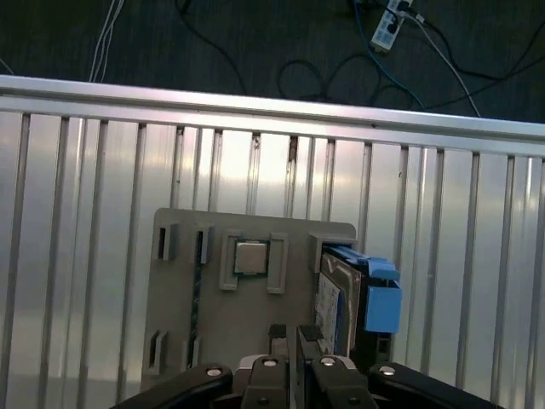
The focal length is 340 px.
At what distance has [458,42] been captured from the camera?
1.229 meters

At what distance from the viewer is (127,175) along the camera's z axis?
0.351m

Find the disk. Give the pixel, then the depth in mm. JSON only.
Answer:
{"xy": [333, 300], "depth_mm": 258}

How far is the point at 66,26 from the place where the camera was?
118.9 centimetres

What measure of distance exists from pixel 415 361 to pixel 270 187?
24.2 cm

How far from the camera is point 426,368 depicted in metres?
0.358

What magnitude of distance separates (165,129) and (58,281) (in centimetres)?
19.2

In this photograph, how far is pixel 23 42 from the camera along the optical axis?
1.186 meters

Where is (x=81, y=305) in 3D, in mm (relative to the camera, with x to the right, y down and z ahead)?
(-197, 99, 346)

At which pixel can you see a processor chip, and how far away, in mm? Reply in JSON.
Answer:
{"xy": [250, 256], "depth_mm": 336}

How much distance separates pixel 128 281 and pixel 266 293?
0.474 feet

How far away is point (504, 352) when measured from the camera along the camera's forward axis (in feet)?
1.185

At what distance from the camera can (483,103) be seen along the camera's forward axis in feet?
4.051

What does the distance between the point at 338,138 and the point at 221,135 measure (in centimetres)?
12.4

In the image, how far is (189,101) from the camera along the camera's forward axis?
35.2 cm

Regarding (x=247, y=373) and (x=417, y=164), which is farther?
(x=417, y=164)

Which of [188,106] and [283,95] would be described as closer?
[188,106]

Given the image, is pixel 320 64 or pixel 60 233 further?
pixel 320 64

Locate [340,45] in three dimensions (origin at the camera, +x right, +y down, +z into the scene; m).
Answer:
(0.249, -0.591, 1.209)
